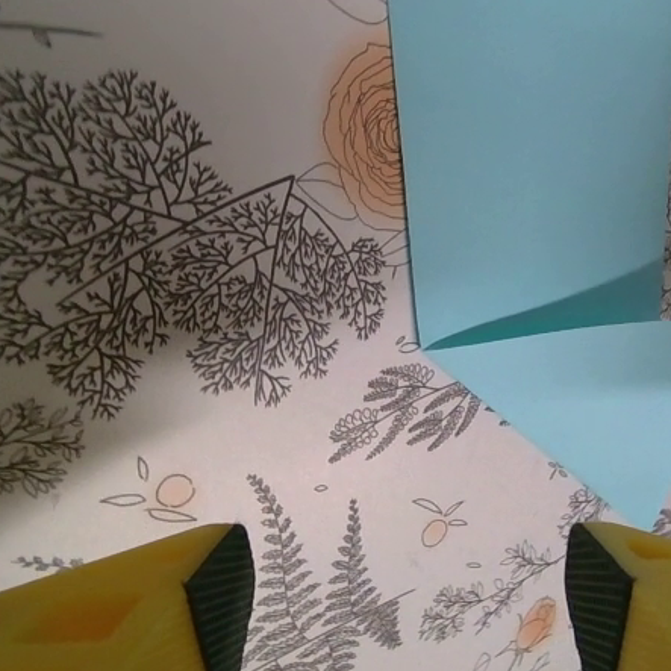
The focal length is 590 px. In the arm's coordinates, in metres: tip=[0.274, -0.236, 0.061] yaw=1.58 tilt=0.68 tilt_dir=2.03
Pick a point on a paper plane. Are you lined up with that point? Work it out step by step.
Paper plane: at (544, 168)
Where the gripper would land if it went straight down: (284, 460)
Error right in the picture ≈ 0.080 m
Error up in the picture ≈ 0.065 m
Picture right, in the arm's axes = (cos(yaw), sin(yaw)) = (cos(1.58), sin(1.58)) = (-0.009, 1.000)
Picture up, in the arm's axes = (-sin(yaw), cos(yaw)) = (-1.000, -0.009)
Move = error right × picture right + error up × picture up = 0.080 × (-0.009, 1.000) + 0.065 × (-1.000, -0.009) = (-0.066, 0.079) m
Target = tip + move = (0.274, -0.236) + (-0.066, 0.079) = (0.208, -0.157) m
Distance to move = √((-0.066)² + 0.079²) = 0.103 m
Lined up (within 0.02 m)? 0.103 ≥ 0.02, so no
